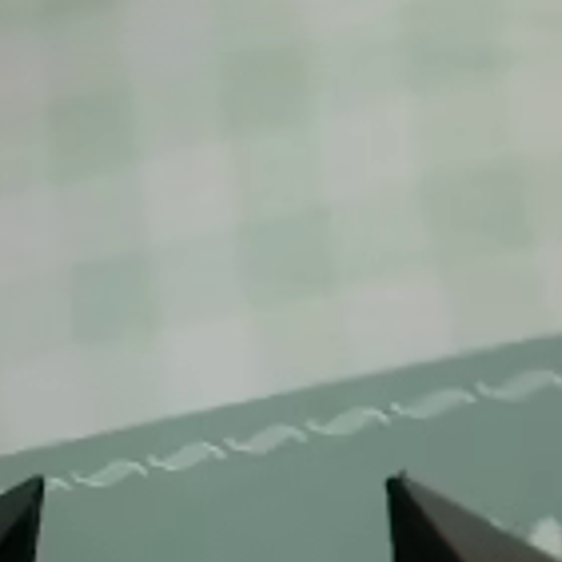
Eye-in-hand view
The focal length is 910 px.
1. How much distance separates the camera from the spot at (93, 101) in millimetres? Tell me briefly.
430 mm or so.
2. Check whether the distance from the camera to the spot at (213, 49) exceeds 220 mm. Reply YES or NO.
YES
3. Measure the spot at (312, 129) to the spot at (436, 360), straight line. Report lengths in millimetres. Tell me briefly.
116 mm or so.
